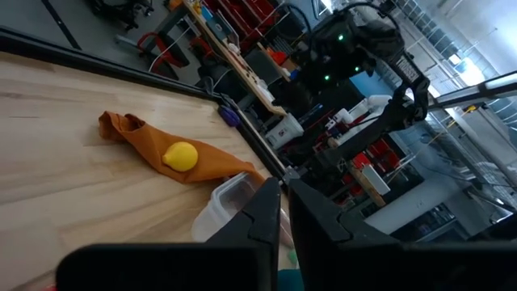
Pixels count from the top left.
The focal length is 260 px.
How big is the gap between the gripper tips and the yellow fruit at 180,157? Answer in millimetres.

294 millimetres

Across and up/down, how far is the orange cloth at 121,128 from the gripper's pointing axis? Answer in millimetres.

left by 179 millimetres, down by 31 millimetres

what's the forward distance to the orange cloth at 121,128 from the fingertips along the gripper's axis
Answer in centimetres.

20.8 centimetres

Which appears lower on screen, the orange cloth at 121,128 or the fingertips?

the fingertips

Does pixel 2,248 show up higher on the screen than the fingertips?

no

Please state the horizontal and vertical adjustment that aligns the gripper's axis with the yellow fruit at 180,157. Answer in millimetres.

left by 126 millimetres, down by 85 millimetres

